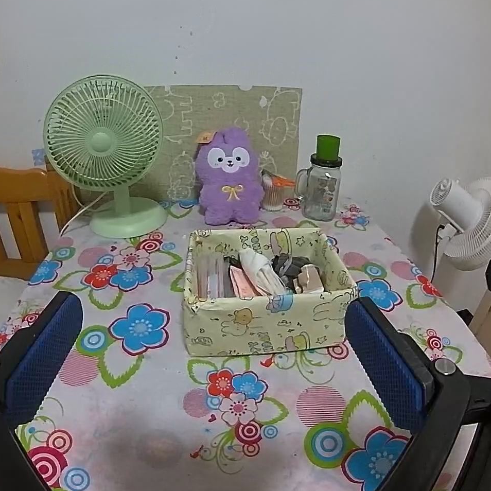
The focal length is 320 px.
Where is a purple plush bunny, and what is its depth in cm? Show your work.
Position in the image: (227, 161)
Endpoints: (224, 129), (234, 220)
Apparent size = sqrt((234 - 224)**2 + (220 - 129)**2) = 92 px
Real size ~ 21.0 cm
Depth = focal length * real size / apparent size = 320 * 21.0 / 92 = 73.0 cm
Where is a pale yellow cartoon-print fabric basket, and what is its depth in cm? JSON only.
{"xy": [227, 326], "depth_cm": 32.5}
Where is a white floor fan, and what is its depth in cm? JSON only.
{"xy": [481, 212], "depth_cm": 64.5}
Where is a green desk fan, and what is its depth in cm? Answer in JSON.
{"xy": [104, 123], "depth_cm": 49.6}
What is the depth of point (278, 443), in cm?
24.5
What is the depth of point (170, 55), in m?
0.662
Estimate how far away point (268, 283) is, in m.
0.378
